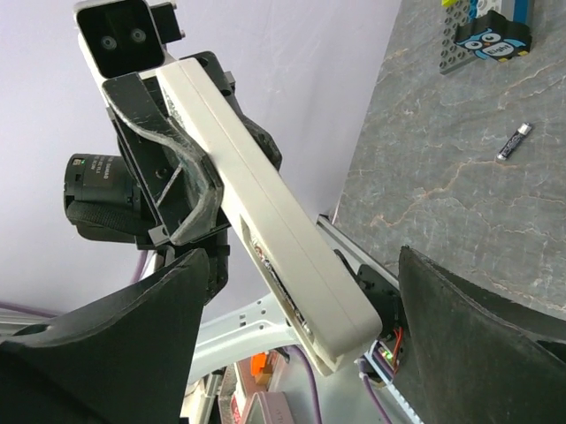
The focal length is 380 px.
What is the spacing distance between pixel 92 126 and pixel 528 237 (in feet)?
2.048

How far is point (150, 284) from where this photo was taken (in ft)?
0.350

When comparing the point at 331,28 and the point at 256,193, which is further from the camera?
the point at 331,28

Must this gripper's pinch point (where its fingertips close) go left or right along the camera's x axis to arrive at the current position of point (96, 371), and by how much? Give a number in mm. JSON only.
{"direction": "left", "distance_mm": 42}

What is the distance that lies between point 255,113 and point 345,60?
0.194 m

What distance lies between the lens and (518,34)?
0.368 m

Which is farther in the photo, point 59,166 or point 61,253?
point 61,253

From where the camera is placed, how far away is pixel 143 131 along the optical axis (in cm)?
19.1

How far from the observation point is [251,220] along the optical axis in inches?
5.21

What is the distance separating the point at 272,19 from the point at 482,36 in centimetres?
37.6

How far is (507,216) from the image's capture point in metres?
0.375

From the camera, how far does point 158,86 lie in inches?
9.00

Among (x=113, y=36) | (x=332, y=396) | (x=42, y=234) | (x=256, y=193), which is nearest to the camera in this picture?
(x=256, y=193)

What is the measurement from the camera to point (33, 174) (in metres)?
0.624

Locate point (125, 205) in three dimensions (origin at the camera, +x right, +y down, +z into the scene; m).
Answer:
(-0.120, -0.005, 0.300)

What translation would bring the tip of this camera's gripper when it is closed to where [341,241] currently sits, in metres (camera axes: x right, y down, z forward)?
(0.098, 0.035, 0.528)

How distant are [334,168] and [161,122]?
587 millimetres

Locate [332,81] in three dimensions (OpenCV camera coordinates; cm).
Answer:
(9.2, -24.1, 70.1)

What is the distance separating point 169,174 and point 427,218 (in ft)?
1.215

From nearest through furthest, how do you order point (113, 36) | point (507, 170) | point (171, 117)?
1. point (171, 117)
2. point (113, 36)
3. point (507, 170)

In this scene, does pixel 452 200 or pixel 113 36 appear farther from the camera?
pixel 452 200

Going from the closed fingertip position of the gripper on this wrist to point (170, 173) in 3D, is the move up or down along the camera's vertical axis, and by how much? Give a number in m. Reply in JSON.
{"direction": "up", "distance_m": 0.039}

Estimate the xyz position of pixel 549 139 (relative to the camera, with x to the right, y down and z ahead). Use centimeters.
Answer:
(25.4, -7.0, 34.7)

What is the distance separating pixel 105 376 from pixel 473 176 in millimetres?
439

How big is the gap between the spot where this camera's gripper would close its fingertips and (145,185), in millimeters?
115

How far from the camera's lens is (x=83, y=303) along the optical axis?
0.710 meters

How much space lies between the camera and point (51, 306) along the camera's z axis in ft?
2.291
